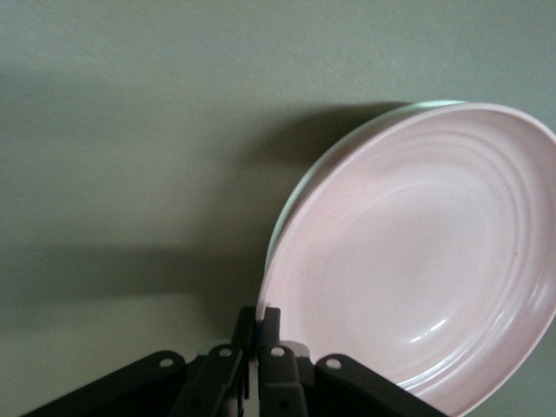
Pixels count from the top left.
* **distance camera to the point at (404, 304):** 7.9 in.
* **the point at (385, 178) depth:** 6.7 in.
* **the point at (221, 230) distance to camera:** 7.8 in.
